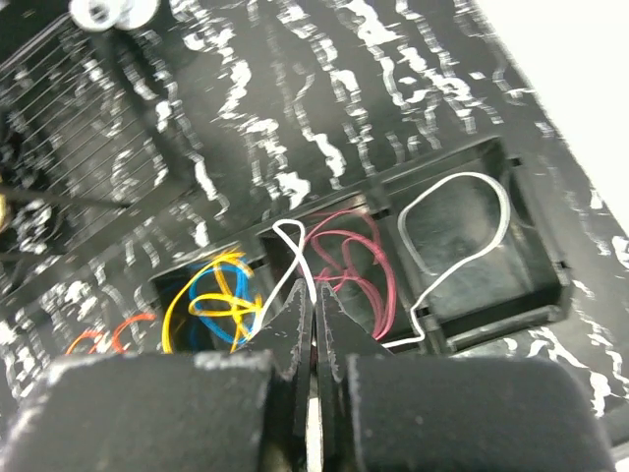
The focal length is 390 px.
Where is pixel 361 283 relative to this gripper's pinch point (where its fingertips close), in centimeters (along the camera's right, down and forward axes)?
(4.7, 2.7, 26.1)

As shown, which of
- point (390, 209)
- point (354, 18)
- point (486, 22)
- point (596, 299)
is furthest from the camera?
point (354, 18)

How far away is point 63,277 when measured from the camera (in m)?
0.456

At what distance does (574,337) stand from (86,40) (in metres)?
0.659

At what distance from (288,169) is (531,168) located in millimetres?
250

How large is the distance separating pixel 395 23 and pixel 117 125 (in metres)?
0.353

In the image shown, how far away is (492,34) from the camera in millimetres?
388

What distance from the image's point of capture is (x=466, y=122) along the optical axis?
15.43 inches

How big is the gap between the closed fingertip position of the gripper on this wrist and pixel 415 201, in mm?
278

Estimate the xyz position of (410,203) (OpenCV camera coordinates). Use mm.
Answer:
(96, -39, 402)

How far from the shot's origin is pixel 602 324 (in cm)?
36.3

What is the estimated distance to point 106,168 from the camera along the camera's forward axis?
48.1 cm

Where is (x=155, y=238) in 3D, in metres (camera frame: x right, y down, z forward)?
(-0.197, -0.002, 0.465)

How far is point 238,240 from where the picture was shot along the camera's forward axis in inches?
14.10

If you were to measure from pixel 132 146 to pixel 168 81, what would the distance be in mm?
91

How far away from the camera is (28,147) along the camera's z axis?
0.507 metres

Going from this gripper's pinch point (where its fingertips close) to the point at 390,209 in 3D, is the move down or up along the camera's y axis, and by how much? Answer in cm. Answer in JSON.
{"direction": "up", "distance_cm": 4.5}

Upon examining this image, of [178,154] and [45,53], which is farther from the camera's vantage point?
[45,53]

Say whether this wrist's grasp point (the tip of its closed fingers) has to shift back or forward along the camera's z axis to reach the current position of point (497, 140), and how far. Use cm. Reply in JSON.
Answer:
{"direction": "forward", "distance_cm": 16.5}

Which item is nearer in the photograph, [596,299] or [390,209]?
[390,209]

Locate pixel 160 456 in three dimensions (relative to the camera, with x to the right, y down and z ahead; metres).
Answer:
(-0.012, 0.017, 0.029)

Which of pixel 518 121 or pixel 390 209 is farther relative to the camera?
pixel 518 121

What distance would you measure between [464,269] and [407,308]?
0.332 feet

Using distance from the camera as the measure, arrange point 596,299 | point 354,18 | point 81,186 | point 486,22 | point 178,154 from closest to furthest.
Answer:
point 596,299
point 486,22
point 354,18
point 178,154
point 81,186

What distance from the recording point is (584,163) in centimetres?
36.9

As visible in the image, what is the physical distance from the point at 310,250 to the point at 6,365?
1.459ft

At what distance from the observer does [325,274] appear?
419mm
